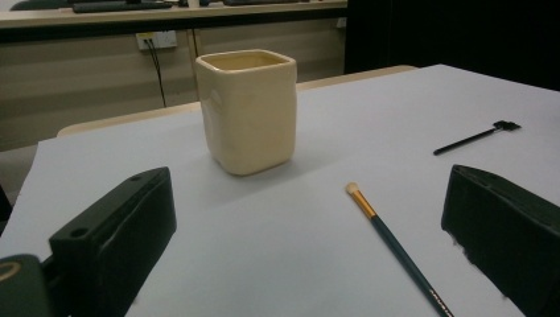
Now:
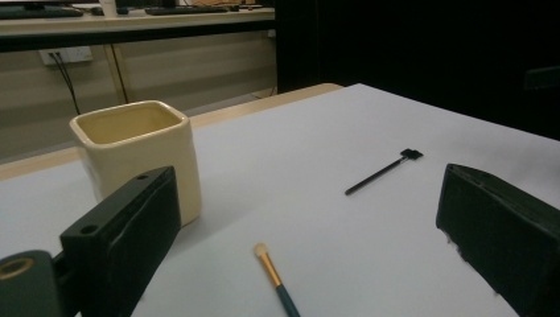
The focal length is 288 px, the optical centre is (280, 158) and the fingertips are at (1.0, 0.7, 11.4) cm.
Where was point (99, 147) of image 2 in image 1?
[225, 72]
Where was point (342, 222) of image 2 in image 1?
[433, 176]
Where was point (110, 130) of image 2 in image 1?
[230, 65]
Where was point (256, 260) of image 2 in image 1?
[349, 196]
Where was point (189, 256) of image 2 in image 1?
[283, 189]
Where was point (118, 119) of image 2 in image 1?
[233, 61]
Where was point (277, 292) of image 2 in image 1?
[372, 221]
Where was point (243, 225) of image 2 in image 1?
[333, 169]
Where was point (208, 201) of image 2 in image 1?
[296, 150]
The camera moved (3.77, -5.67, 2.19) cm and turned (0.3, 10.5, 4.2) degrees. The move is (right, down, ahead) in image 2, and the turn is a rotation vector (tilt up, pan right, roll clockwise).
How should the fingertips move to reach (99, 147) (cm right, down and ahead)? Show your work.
In image 1: (225, 72)
Lens distortion: small
Without the rotation = (225, 72) rotated by (-0.3, -10.5, -4.2) degrees = (161, 75)
Shift in y = 75 - 147 = -72 px
Pixels from centre = 75 - 158 = -83 px
Depth = (focal length * move down - pixels from centre * move ahead) / shift = (288 * (-5.67) - (-83) * 2.19) / (-72) = (-1632.96 - (-181.77)) / (-72) = -1451.19 / (-72) = 20.2 cm
Right of the camera ~ -12.9 cm
Down from the camera ~ -0.8 cm
Offset = (right, down, depth) - fingertips = (-12.9, -0.8, 20.2) - (1.0, 0.7, 11.4) = (-13.9, -1.5, 8.8) cm
Between the fingers? no
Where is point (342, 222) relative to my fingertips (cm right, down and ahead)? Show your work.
In image 1: (433, 176)
Lens distortion: small
Without the rotation = (433, 176) rotated by (-0.3, -10.5, -4.2) degrees = (372, 168)
Shift in y = 168 - 222 = -54 px
Pixels from centre = 168 - 158 = 10 px
Depth = (focal length * move down - pixels from centre * move ahead) / shift = (288 * (-5.67) - 10 * 2.19) / (-54) = (-1632.96 - 21.9) / (-54) = -1654.86 / (-54) = 30.6 cm
Right of the camera = (x - centre x) * depth / focal length = (342 - 280) * 30.6 / 288 = 6.6 cm
Down from the camera = (y - centre y) * depth / focal length = (222 - 158) * 30.6 / 288 = 6.8 cm
Offset = (right, down, depth) - fingertips = (6.6, 6.8, 30.6) - (1.0, 0.7, 11.4) = (5.6, 6.1, 19.2) cm
Between the fingers? no
